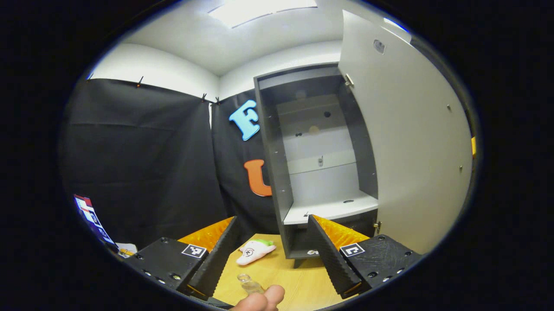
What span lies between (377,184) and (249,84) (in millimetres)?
1876

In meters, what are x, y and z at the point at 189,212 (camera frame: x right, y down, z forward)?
(-0.589, 0.427, 0.733)

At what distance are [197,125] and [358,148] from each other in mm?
1097

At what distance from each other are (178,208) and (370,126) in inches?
43.77

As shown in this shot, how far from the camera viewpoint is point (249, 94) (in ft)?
3.54

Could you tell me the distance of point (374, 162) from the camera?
0.38 meters

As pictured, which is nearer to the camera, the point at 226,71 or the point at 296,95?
the point at 296,95

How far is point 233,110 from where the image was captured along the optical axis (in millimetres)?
1080

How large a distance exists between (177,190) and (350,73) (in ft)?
3.72

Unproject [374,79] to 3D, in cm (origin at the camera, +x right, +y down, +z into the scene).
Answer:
(24.7, -22.4, 22.7)

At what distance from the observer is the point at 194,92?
1373 mm

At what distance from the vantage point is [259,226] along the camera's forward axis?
87.9 cm

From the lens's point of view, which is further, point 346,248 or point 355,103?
point 355,103

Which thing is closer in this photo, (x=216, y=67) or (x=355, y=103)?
(x=355, y=103)

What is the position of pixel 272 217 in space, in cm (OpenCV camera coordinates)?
(-2.2, 46.1, 85.4)

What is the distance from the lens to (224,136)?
104.5 centimetres

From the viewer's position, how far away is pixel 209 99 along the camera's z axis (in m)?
1.11

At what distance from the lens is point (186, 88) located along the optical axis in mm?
1268

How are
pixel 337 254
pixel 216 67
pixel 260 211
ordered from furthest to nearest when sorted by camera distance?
pixel 216 67 → pixel 260 211 → pixel 337 254

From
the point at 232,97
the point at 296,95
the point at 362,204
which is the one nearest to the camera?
the point at 362,204

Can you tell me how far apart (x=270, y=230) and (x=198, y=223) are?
0.52m

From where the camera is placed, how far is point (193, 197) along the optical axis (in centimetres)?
79.2

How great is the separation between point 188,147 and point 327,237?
1.03 m
